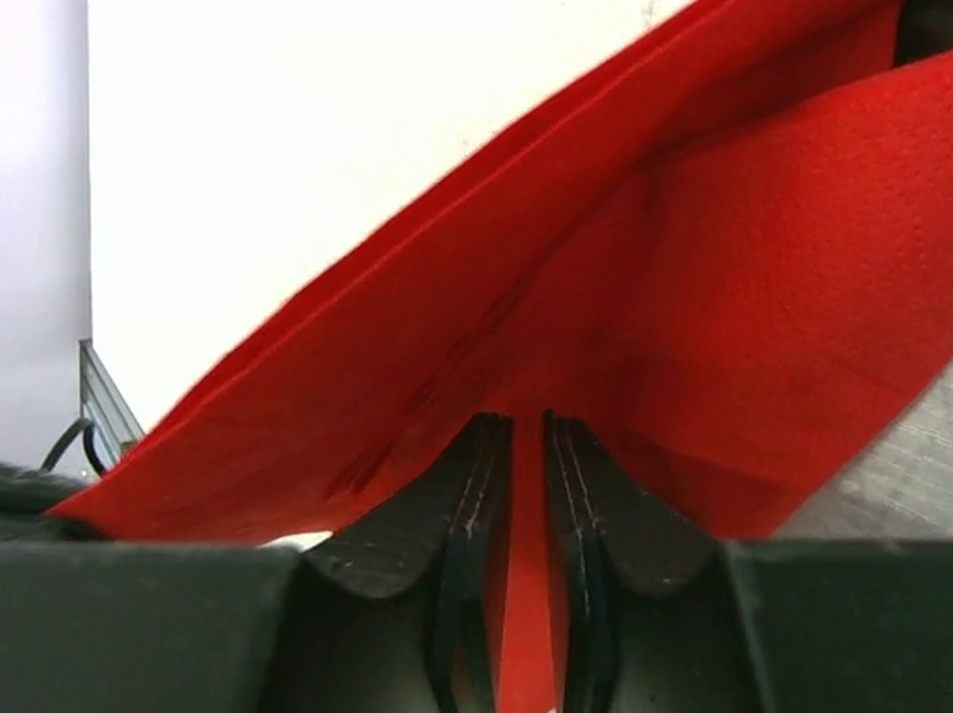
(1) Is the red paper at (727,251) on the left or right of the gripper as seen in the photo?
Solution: right
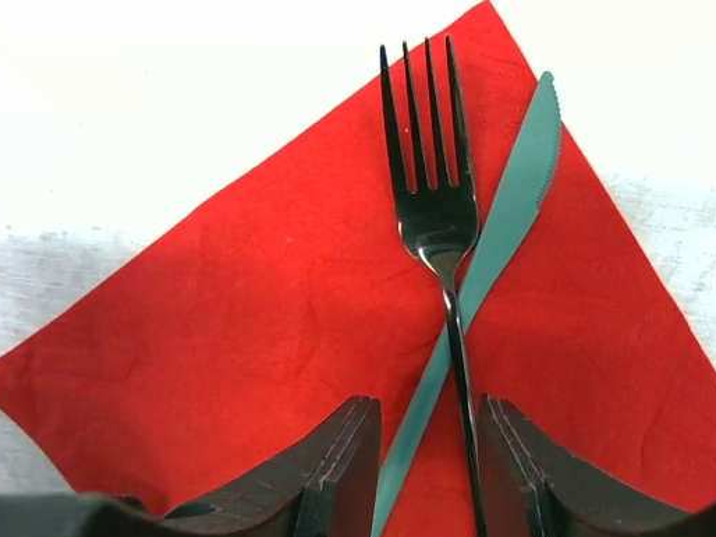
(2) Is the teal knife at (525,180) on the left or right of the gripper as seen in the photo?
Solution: right
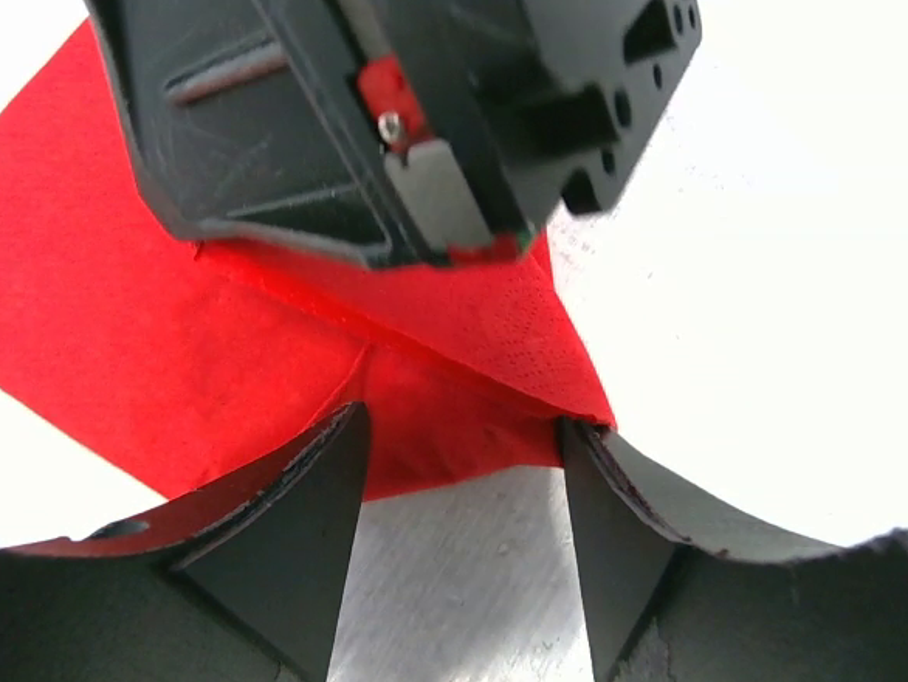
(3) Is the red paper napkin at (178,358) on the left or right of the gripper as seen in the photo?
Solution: left
